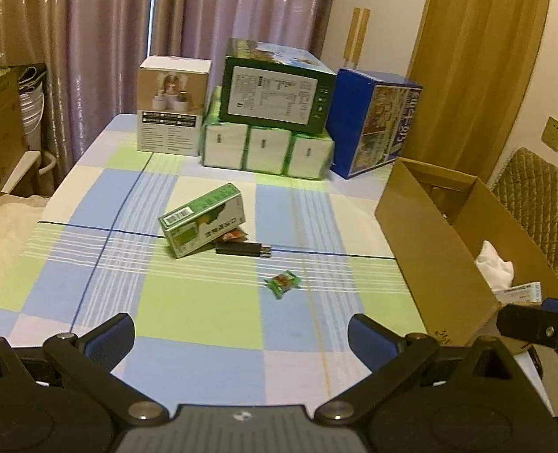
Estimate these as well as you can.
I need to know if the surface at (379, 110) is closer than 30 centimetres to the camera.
Nope
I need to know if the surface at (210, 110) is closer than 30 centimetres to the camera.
Nope
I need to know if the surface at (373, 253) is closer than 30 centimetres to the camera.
Nope
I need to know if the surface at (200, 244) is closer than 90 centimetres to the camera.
Yep
